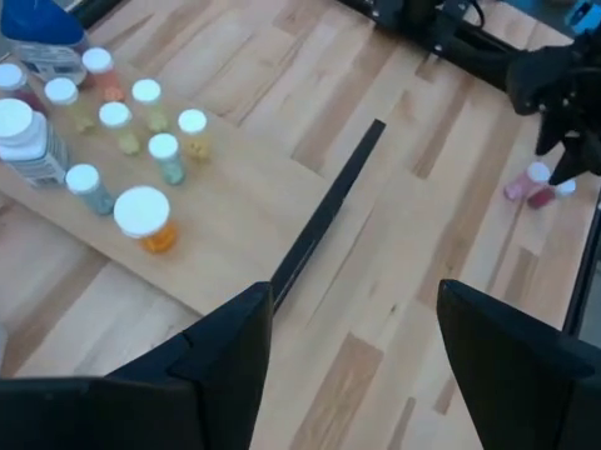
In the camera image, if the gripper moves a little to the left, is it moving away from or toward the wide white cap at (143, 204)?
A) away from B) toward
B) toward
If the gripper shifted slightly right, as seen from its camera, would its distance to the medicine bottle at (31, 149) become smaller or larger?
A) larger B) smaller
A) larger
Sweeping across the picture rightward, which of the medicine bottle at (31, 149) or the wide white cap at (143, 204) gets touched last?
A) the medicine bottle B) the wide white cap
B) the wide white cap
